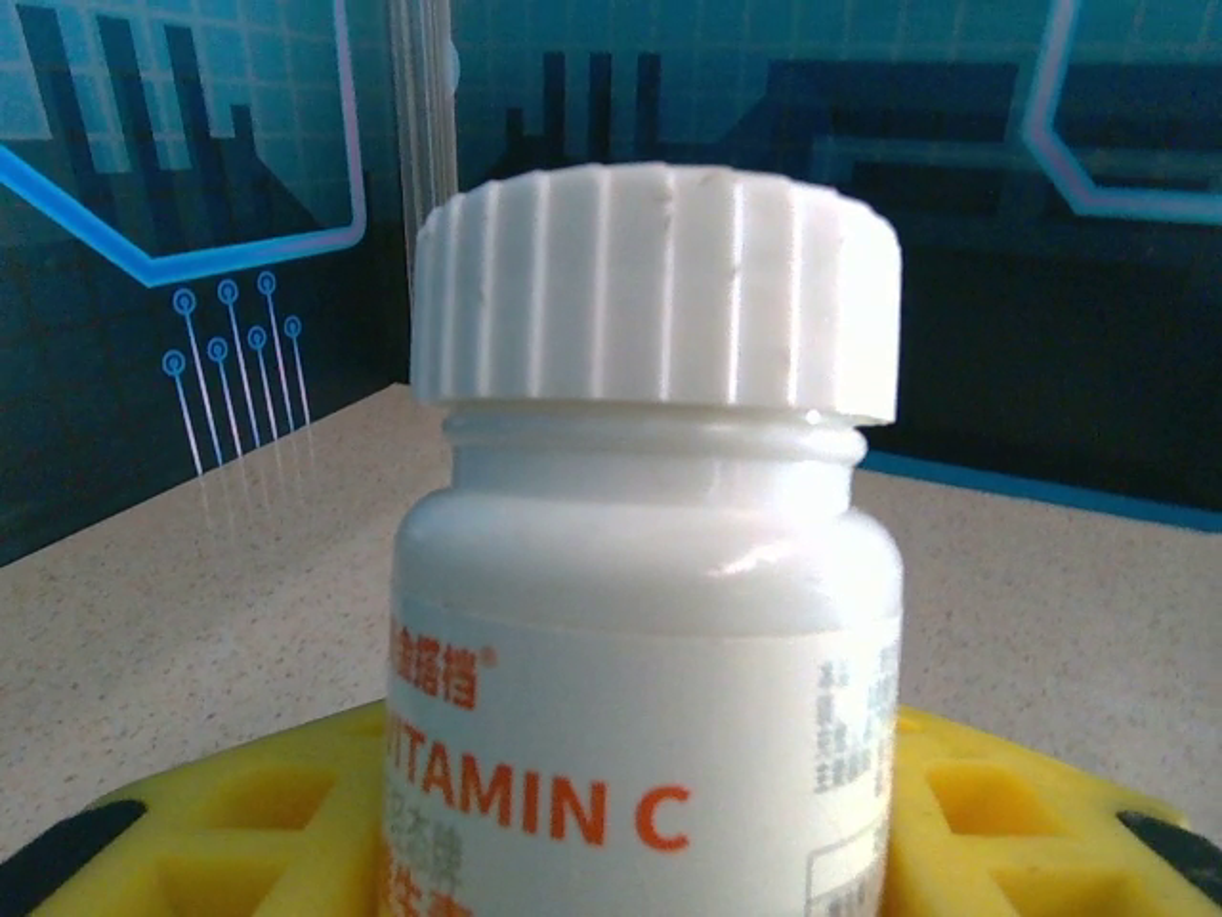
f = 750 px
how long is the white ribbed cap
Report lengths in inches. Around 1.4 inches, longest side.
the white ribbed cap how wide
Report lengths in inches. Best guess: 0.6 inches.
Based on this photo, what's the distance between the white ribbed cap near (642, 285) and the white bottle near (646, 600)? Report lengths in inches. Just about 0.8 inches.
